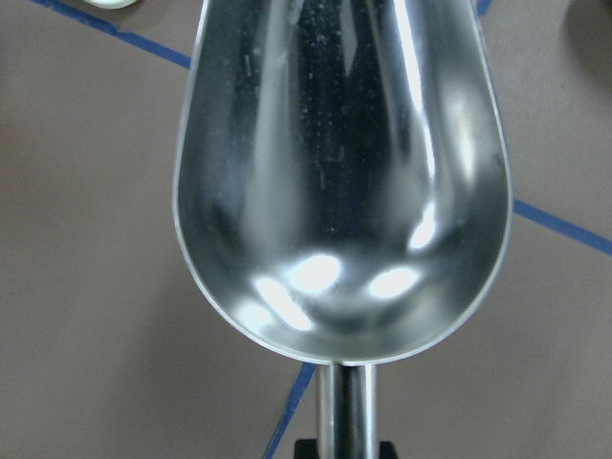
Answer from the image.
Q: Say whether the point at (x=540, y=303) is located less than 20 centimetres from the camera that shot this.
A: Nope.
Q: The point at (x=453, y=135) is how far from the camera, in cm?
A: 15.5 centimetres.
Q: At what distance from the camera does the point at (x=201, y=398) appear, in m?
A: 0.317 metres.
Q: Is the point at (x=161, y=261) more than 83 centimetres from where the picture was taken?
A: Nope.
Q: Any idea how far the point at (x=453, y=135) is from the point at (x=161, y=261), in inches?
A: 9.8 inches.
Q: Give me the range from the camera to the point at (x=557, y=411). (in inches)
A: 11.7 inches.
